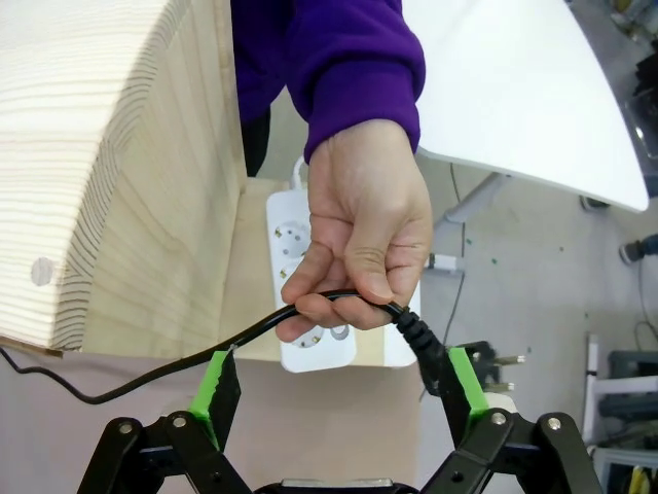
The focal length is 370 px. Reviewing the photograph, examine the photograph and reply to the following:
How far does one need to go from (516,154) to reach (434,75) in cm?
20.1

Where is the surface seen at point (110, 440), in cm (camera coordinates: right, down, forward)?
(-5.8, 4.9, 7.8)

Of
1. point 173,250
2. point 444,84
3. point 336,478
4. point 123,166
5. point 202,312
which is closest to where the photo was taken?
point 123,166

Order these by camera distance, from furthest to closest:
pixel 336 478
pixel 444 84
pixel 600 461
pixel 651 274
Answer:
pixel 651 274 → pixel 600 461 → pixel 444 84 → pixel 336 478

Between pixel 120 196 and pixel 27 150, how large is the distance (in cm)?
3.8

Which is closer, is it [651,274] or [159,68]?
[159,68]

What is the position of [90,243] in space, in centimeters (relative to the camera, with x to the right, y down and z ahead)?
(-7.1, -0.4, 9.6)

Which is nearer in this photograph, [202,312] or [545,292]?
[202,312]

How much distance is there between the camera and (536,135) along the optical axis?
0.591m

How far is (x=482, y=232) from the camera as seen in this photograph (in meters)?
1.525

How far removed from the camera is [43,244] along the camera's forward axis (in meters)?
0.082

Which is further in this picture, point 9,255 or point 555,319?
point 555,319

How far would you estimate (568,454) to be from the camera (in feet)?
0.235

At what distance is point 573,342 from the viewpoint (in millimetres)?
1432

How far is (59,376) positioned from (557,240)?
6.245 ft

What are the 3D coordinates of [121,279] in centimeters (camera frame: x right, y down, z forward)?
(-7.6, 0.9, 12.2)

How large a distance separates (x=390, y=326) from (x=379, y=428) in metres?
0.128

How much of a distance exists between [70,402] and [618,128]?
1.143 meters

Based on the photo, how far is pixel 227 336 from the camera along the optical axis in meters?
0.357

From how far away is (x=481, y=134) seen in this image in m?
0.569

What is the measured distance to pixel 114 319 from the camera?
0.117 meters

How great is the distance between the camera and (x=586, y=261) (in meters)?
1.577

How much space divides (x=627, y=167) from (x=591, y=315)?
46.27 inches
